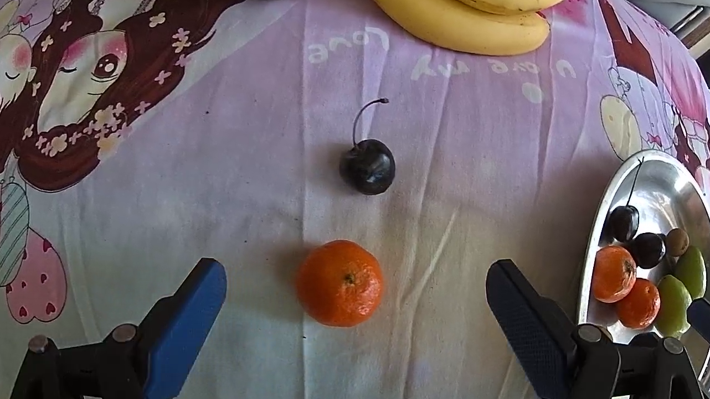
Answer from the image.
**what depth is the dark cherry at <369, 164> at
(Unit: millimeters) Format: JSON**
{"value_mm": 168}

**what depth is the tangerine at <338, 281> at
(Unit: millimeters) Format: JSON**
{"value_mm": 138}

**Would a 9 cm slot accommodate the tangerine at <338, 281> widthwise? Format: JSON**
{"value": true}

